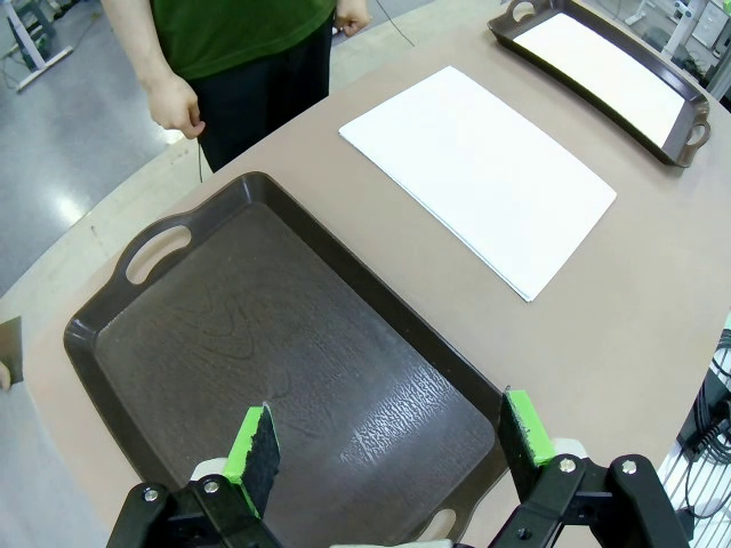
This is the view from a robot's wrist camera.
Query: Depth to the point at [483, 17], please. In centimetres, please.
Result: It's roughly 60.4 cm from the lens.
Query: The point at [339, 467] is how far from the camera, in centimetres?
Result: 33.0 cm from the camera.
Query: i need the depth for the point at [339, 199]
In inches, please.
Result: Estimated at 17.5 in.
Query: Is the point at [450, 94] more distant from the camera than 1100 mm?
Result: no
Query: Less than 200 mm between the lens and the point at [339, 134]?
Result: no
